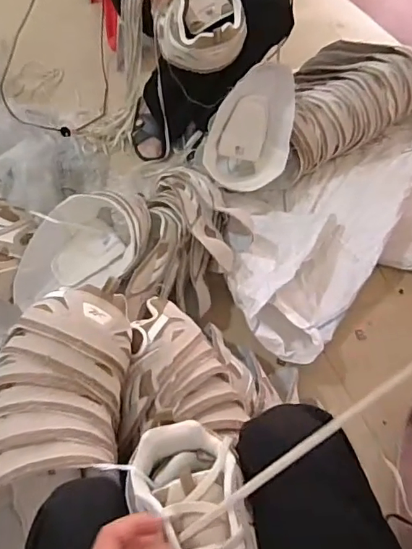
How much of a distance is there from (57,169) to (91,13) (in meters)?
0.78

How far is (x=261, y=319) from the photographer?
948 mm

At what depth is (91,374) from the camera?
23.03 inches

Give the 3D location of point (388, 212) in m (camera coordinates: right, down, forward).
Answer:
(0.377, -0.131, 1.031)

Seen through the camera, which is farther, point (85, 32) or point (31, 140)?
point (85, 32)

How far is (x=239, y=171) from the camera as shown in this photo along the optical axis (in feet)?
3.70

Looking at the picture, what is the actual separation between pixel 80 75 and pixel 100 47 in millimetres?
138

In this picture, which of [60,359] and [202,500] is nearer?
[202,500]

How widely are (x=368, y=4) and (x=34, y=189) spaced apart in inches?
59.63

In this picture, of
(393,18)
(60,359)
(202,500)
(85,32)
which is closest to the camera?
(202,500)

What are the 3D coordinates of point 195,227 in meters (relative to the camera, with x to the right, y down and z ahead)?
(-0.020, -0.090, 0.913)

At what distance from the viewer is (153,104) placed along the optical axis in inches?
47.24

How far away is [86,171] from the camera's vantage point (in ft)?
3.95

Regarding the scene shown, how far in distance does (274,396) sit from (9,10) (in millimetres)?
1941

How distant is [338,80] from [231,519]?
0.92 metres

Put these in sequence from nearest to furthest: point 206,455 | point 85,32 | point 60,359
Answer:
point 206,455
point 60,359
point 85,32

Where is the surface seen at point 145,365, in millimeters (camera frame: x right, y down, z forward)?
(-79, 115, 637)

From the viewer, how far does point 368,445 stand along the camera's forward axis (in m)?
0.91

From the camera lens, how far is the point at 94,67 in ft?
4.82

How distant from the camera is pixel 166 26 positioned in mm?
911

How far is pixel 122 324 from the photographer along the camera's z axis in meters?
0.62

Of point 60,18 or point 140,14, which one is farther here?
point 60,18

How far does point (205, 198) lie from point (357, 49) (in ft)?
1.67
